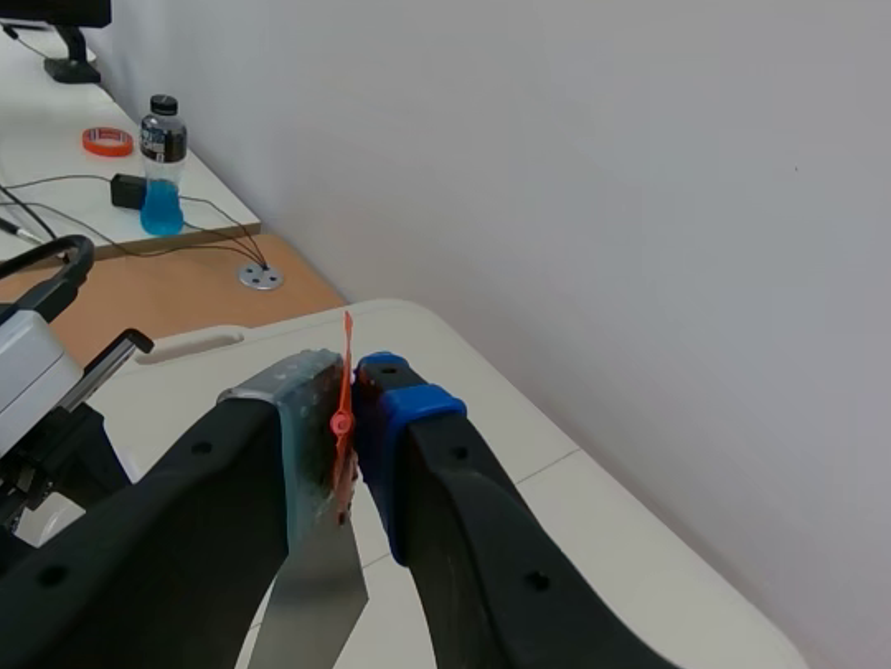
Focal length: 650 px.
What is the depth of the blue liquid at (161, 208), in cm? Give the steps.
True size ≈ 8.9 cm
Edge pixels: (161, 180), (161, 235)
Apparent size = 235 − 180 = 55 px
Depth = focal length × true size ÷ apparent size = 650 × 8.9 ÷ 55 = 105.2 cm
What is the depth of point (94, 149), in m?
1.213
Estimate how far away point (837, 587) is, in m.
0.617
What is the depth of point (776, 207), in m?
0.562
